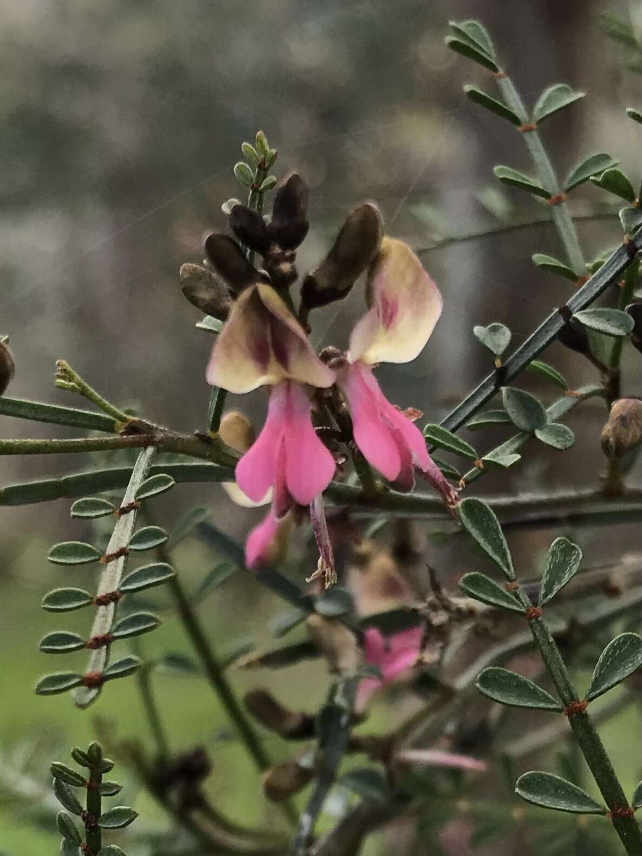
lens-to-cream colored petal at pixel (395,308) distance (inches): 3
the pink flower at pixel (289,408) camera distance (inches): 3
